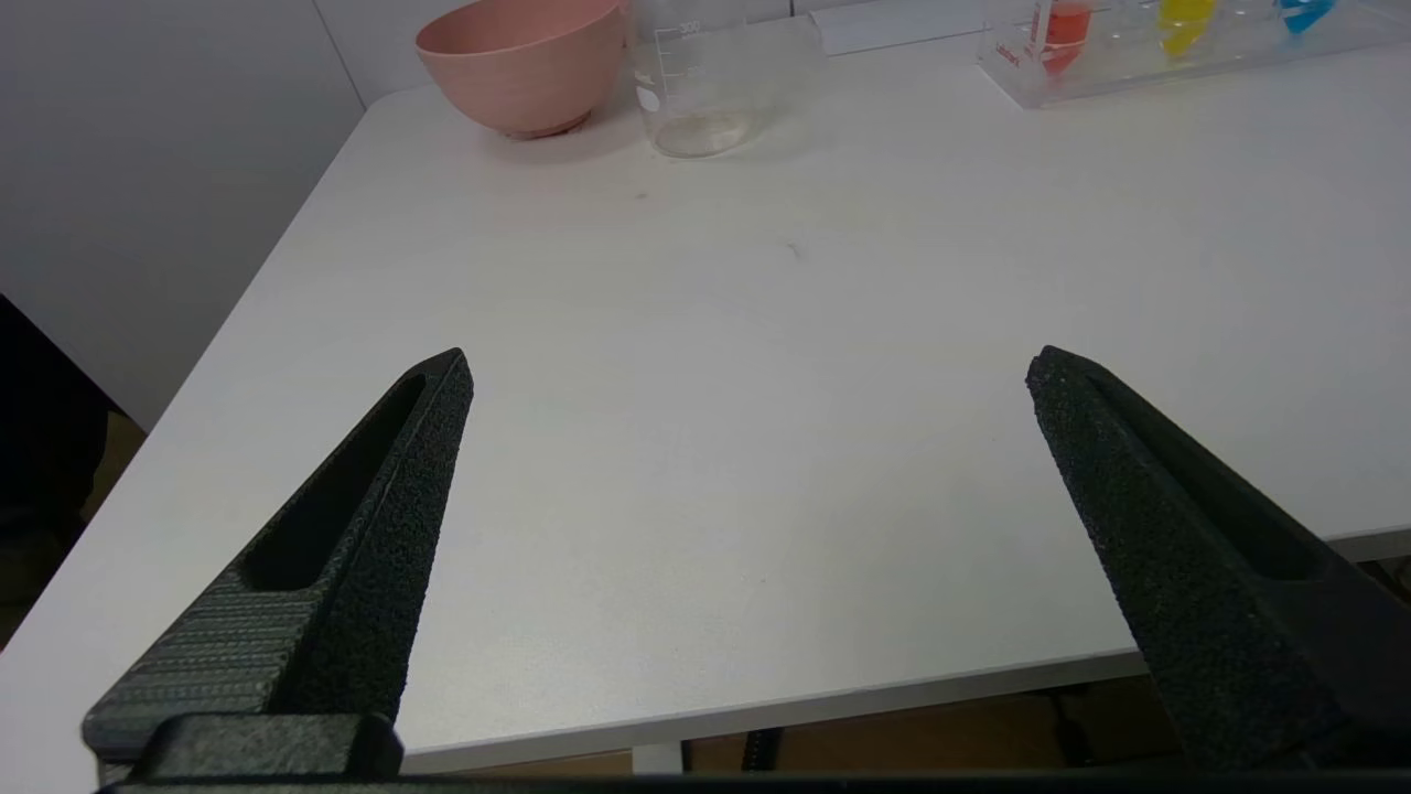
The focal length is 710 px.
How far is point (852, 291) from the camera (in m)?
0.337
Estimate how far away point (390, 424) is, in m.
0.097
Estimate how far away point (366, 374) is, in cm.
35.1
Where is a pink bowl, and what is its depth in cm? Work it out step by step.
Location: (521, 56)
Opposite edges: (427, 68), (618, 68)
Apparent size = 618 - 427 = 191 px
Real size ≈ 12.8 cm
Depth = focal length · real size / apparent size = 710 · 12.8 / 191 = 47.6 cm
